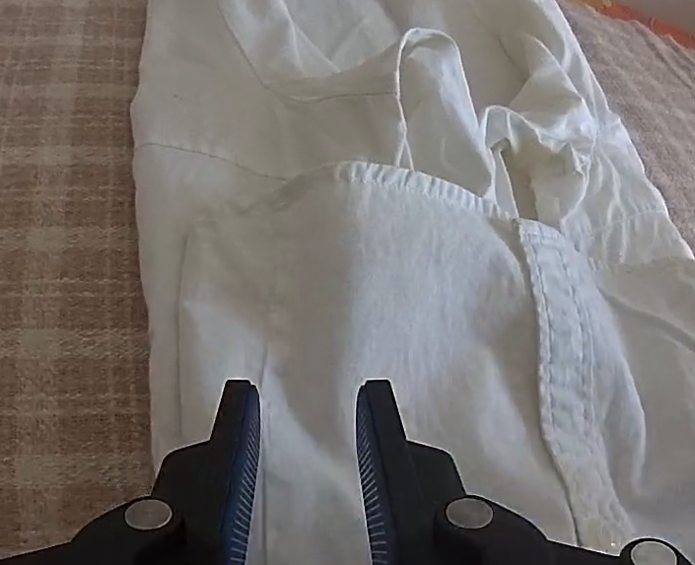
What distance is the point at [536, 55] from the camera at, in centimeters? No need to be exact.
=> 29 cm
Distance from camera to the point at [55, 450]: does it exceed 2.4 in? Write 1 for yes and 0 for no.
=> 1
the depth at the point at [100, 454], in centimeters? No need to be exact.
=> 14 cm
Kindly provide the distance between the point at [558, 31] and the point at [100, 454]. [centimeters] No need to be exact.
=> 31 cm
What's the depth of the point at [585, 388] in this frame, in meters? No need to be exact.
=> 0.18 m
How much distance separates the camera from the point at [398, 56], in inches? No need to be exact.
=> 8 in
